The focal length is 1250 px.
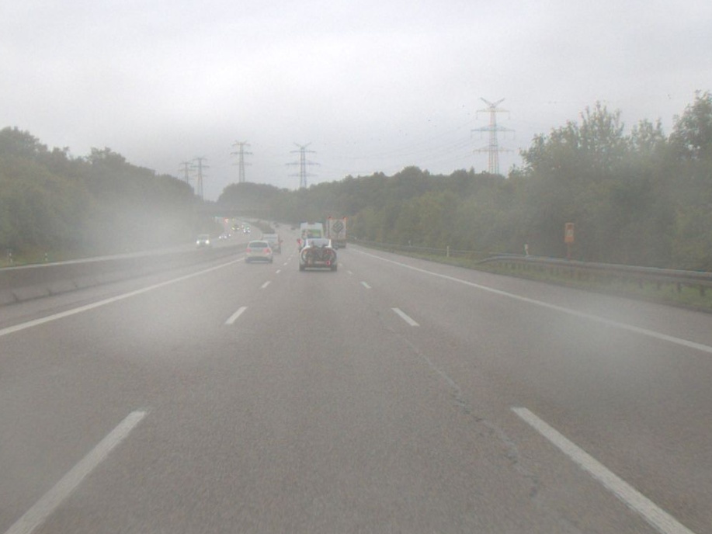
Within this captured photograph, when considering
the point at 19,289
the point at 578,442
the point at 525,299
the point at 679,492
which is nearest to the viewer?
the point at 679,492

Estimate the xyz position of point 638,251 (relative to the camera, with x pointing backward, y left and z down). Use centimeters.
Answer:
(-5517, -1240, -66)

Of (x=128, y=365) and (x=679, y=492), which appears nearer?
(x=679, y=492)

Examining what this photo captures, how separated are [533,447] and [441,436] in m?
0.89

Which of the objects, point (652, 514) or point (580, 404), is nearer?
point (652, 514)

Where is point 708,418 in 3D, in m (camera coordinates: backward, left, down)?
(-11.19, -3.13, 1.29)

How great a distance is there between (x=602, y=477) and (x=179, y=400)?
206 inches

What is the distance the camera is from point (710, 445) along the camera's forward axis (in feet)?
31.8

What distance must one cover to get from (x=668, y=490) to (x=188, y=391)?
6434 millimetres

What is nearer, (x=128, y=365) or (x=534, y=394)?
(x=534, y=394)

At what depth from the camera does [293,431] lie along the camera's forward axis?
34.0 ft

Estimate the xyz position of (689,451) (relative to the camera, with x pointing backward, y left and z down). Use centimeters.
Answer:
(-947, -250, 132)

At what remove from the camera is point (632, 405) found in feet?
40.2

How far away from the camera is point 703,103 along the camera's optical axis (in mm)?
49507

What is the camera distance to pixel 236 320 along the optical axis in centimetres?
2482

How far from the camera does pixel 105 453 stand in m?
9.21

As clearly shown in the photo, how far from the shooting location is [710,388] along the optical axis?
537 inches

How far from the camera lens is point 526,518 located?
7092 millimetres

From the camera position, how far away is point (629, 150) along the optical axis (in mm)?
65470

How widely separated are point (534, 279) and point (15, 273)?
25306 millimetres

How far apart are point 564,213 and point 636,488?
57146 mm

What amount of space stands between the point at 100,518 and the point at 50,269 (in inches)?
1151

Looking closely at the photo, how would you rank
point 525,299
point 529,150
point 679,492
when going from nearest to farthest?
point 679,492 → point 525,299 → point 529,150
